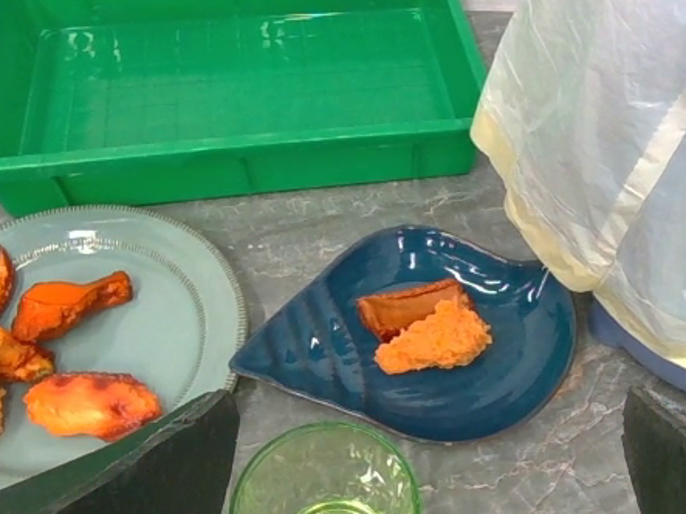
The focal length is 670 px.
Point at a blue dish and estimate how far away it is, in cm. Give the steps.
Position in the image: (312, 349)
Opposite edges: (301, 292), (561, 379)
Size in the image = √((561 − 301)² + (379 − 292)²) = 274 px
Real size ≈ 17.1 cm
Depth = focal length × real size / size in the image = 670 × 17.1 / 274 = 41.8 cm
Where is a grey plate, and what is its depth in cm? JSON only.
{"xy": [164, 339], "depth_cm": 42.4}
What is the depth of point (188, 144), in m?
0.442
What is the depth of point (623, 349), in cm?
45.4
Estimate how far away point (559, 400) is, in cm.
43.1
